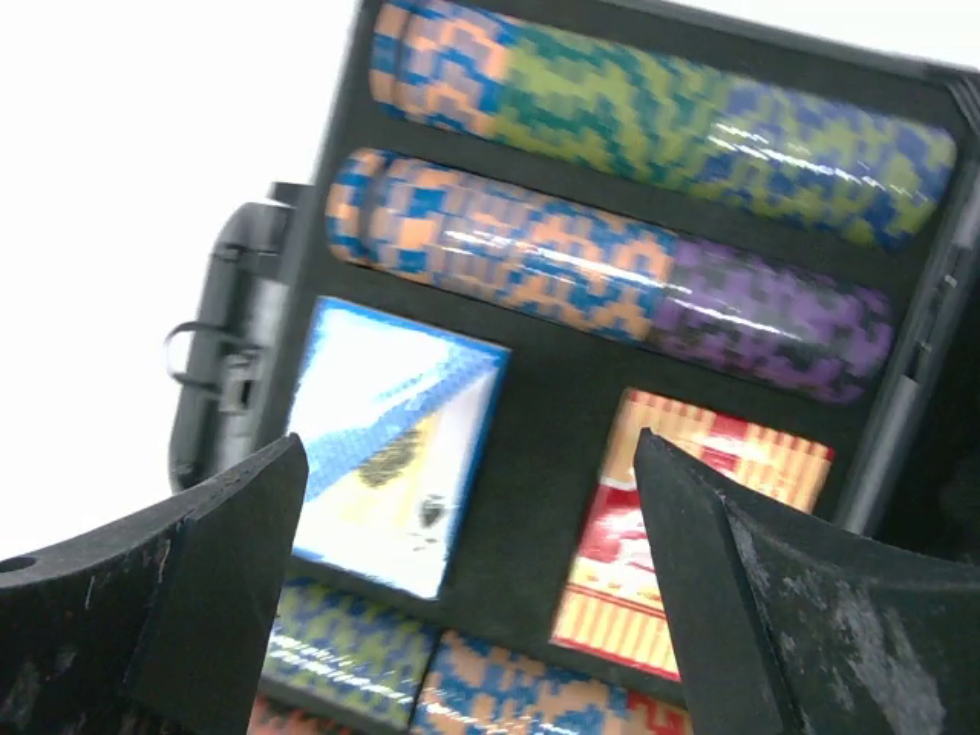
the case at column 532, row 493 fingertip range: 67 mm
